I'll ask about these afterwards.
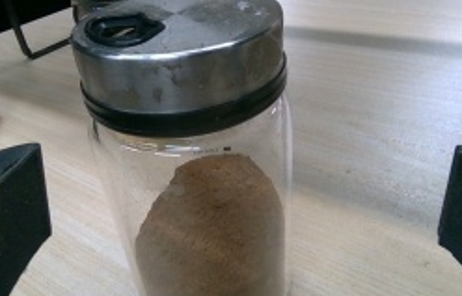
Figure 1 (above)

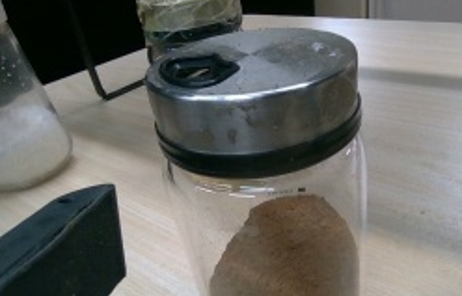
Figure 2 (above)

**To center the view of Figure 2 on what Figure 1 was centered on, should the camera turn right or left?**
Right.

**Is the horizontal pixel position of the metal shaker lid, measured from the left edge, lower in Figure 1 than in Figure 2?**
Yes.

